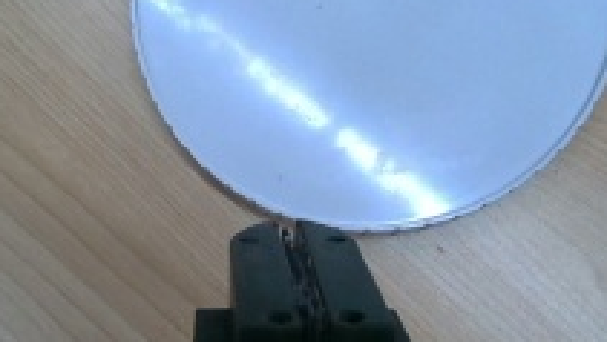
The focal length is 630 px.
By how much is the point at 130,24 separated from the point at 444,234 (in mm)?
140

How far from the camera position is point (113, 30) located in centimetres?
23.9

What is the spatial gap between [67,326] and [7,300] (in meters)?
0.026

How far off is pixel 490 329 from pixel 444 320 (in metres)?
0.016

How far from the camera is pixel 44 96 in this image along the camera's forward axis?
0.235 m

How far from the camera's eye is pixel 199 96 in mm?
223

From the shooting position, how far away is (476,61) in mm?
226

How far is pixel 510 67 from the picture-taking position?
0.742ft

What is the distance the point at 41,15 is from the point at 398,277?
168 mm

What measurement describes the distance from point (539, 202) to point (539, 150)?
0.021 metres

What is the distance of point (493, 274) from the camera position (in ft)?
0.742

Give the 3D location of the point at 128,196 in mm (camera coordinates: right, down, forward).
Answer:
(-66, 10, 230)

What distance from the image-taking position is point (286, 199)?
0.710 feet

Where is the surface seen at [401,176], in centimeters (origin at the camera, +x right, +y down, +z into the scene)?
(3.3, 0.3, 21.9)

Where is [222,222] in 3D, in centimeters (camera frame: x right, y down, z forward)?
(-3.0, 1.9, 22.8)

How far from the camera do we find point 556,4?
230mm

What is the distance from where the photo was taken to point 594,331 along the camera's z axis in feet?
0.733

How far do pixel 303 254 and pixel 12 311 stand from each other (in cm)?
16.0
